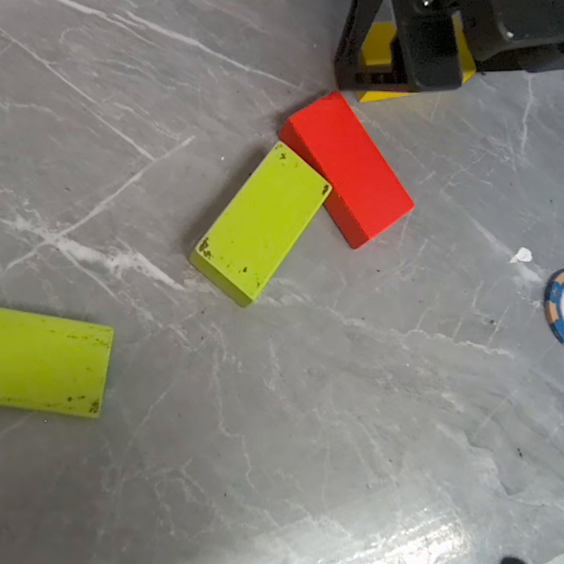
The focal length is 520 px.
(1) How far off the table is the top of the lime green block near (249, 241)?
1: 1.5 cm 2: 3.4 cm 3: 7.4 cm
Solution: 1: 1.5 cm
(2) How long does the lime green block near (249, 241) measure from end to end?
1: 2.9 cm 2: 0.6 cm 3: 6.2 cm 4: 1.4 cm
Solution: 3: 6.2 cm
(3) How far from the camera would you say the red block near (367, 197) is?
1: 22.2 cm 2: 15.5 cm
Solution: 1: 22.2 cm
